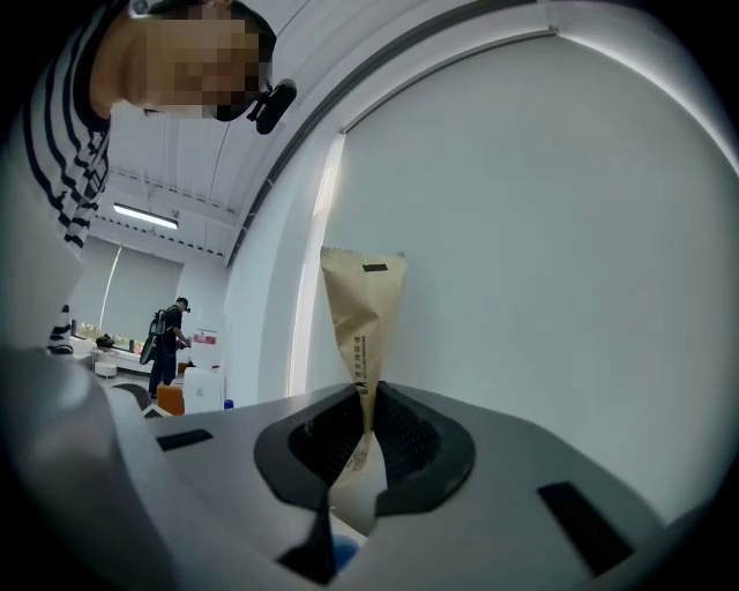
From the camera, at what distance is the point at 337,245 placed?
601mm

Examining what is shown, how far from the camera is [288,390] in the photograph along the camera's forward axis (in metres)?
0.528

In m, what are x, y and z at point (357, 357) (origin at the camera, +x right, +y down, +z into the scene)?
(-0.008, 0.033, 0.091)

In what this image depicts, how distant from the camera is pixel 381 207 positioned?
1.619 feet

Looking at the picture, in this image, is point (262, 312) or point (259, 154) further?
point (259, 154)

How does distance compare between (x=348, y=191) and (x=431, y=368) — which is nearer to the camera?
(x=431, y=368)

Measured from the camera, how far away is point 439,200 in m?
0.366

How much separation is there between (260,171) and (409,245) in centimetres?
176.8

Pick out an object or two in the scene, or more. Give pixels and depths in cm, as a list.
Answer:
- flat tan paper packet (361, 312): 9.1 cm

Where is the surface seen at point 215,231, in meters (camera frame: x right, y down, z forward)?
(-2.513, -1.035, 2.163)

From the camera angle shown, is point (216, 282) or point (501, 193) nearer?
point (501, 193)

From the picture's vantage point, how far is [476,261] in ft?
0.945

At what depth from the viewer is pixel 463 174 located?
0.336 m

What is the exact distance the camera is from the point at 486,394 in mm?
226

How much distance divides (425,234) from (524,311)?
0.250 meters

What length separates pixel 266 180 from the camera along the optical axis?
1.411m

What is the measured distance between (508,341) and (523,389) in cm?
7.9

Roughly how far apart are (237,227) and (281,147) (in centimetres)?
145.8
